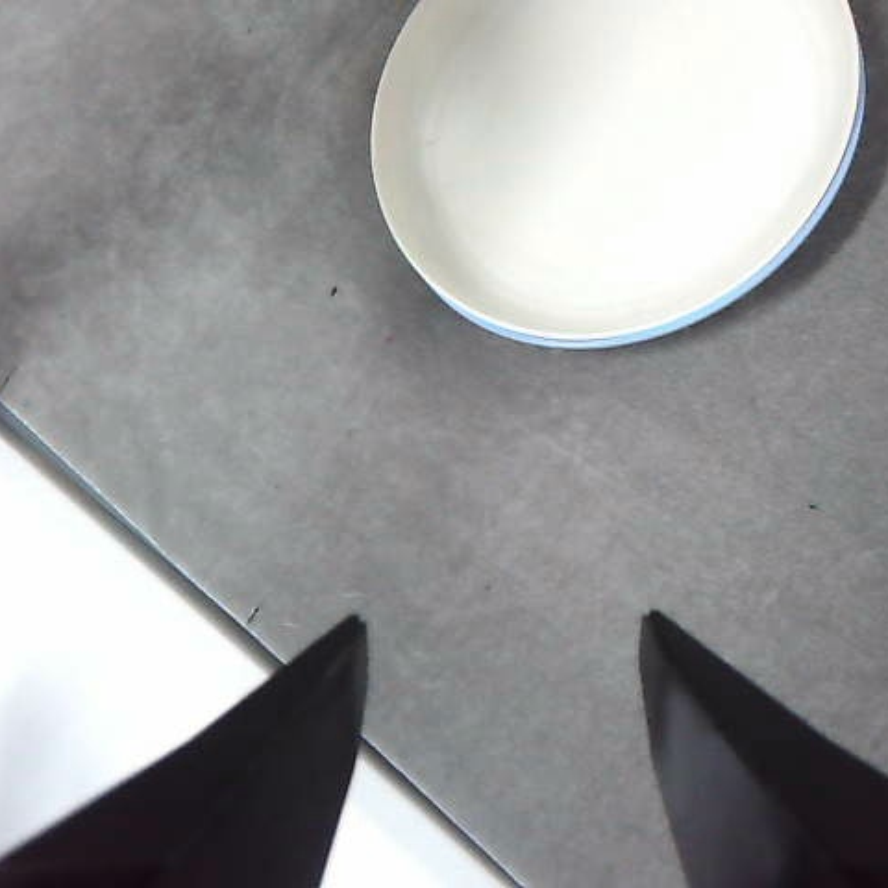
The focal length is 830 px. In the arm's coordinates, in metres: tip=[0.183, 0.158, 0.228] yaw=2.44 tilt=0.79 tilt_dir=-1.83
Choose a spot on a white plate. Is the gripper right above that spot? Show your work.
White plate: at (598, 167)
Where the gripper would land: (722, 692)
Error right in the picture: about -0.035 m
Error up in the picture: about 0.221 m
Picture right, in the arm's axes = (cos(yaw), sin(yaw)) = (cos(2.44), sin(2.44)) = (-0.764, 0.645)
Picture up, in the arm's axes = (-sin(yaw), cos(yaw)) = (-0.645, -0.764)
Move = error right * picture right + error up * picture up = -0.035 * (-0.764, 0.645) + 0.221 * (-0.645, -0.764) = (-0.116, -0.191) m
Goal = tip + move = (0.183, 0.158) + (-0.116, -0.191) = (0.067, -0.033) m
Distance to move = sqrt((-0.116)^2 + (-0.191)^2) = 0.223 m
Lined up (within 0.02 m)? 0.223 >= 0.02, so no
